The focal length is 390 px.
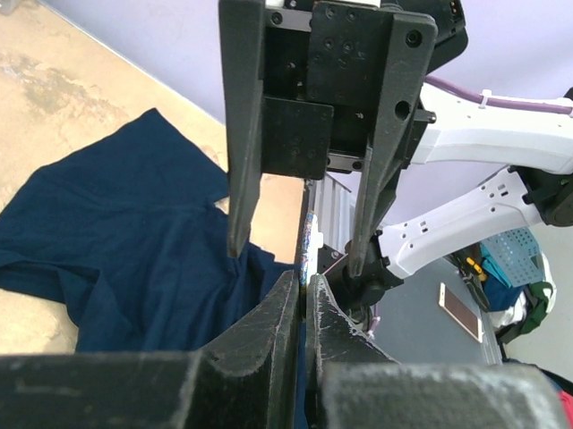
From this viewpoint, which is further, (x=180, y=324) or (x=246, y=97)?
(x=180, y=324)

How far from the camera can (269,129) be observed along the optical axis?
0.20 meters

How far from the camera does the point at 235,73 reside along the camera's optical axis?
0.18 m

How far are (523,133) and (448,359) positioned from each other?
554mm

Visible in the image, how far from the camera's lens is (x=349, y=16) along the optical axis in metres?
0.18

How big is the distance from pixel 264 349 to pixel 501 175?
46.4 centimetres

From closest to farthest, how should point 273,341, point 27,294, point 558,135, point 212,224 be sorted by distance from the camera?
point 273,341 < point 558,135 < point 27,294 < point 212,224

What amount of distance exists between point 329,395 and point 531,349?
273.0 centimetres

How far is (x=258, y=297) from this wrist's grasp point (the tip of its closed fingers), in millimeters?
393

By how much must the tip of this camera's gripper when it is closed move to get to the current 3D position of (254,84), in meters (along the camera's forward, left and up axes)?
(0.035, 0.022, 0.086)

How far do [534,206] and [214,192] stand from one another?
0.43 meters

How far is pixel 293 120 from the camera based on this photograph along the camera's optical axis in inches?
7.95

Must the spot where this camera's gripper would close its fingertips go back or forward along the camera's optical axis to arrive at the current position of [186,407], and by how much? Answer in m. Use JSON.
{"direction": "back", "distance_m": 0.114}

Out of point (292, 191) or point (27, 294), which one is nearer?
point (27, 294)

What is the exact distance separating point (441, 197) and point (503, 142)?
508 millimetres

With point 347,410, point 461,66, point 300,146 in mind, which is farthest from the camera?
point 461,66

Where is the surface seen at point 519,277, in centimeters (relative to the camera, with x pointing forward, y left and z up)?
(101.3, -65.1, -17.6)

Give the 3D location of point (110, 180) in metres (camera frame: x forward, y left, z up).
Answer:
(0.502, 0.217, 0.042)

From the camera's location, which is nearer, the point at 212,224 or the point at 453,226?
the point at 453,226

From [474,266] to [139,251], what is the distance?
867 millimetres

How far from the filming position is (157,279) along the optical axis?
44.5cm

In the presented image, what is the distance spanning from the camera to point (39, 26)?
573mm

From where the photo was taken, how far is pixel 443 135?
33.0cm

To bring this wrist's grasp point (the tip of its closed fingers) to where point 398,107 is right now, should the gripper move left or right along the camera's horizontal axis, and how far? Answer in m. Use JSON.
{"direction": "right", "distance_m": 0.048}

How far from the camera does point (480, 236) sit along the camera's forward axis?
1.520ft

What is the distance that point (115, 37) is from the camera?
67.1cm

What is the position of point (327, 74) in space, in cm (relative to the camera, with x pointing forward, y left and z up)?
(19.4, -2.1, 7.1)
